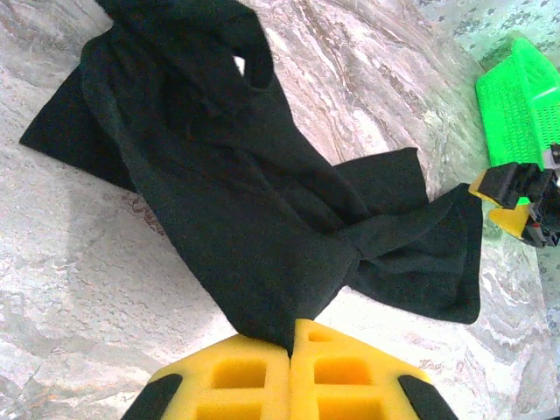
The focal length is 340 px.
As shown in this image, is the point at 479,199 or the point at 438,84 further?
the point at 438,84

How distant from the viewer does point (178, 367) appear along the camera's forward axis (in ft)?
0.216

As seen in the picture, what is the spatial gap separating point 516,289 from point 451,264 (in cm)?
24.2

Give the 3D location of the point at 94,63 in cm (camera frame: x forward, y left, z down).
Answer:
(25.4, 14.2, -11.0)

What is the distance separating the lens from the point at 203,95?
27.9 centimetres

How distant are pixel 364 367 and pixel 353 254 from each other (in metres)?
0.283

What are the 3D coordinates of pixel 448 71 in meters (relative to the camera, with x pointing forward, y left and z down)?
(0.658, -0.318, -0.269)

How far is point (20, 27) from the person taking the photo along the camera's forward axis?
25.2cm

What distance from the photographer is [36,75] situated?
0.251m

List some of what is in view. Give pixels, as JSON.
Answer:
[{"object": "black t-shirt", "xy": [236, 201]}]

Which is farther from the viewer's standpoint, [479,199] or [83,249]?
[479,199]

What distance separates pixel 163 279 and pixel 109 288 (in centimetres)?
3.9

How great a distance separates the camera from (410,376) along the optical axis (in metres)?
0.062

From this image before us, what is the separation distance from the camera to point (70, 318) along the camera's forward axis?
23.2cm

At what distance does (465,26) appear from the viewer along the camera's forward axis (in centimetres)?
67.5

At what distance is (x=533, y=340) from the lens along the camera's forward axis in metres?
0.621

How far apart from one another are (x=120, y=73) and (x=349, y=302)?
31.1 cm

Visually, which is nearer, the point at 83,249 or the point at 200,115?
the point at 83,249
